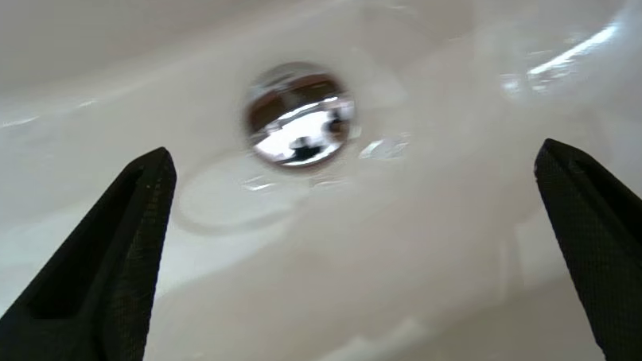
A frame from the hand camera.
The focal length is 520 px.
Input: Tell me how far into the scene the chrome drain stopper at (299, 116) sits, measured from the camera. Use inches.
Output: Around 13.1 in.
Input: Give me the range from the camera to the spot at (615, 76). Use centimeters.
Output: Around 33.0 cm.
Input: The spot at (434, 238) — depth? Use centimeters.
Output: Around 32.1 cm.
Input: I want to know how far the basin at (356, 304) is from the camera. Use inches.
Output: Around 12.3 in.
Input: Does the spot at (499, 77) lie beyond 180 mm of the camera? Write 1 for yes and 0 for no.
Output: 1
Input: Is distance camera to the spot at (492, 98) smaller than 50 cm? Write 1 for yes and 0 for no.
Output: 1
